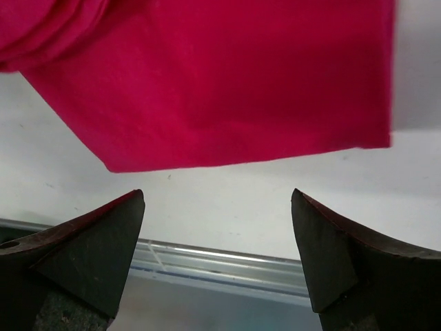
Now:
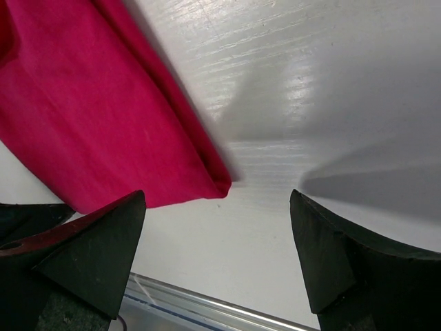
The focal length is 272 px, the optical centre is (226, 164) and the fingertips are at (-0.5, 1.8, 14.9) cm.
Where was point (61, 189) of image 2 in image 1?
[100, 145]
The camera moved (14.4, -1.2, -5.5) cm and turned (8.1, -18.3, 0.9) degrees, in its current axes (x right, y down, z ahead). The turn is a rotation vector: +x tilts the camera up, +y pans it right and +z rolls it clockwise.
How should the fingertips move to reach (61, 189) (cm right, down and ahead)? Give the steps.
In image 1: (100, 145)
Lens distortion: small
Without the rotation = (100, 145) rotated by (-8.1, 18.3, -0.9) degrees = (195, 185)
Shift in x = 195 − 61 = 134 px
Pixels from centre = 195 − 226 = -31 px
Depth = (focal length × move right − pixels from centre × move ahead) ÷ shift = (272 × 14.4 − (-31) × (-5.5)) ÷ 134 = (3916.8 − 170.5) ÷ 134 = 3746.3 ÷ 134 = 28.0 cm
Right of the camera ≈ -17.1 cm
Down from the camera ≈ 2.7 cm
Offset = (right, down, depth) − fingertips = (-17.1, 2.7, 28.0) − (-0.5, 1.8, 14.9) = (-16.6, 0.9, 13.1) cm
Would the fingertips close on that exact spot? no
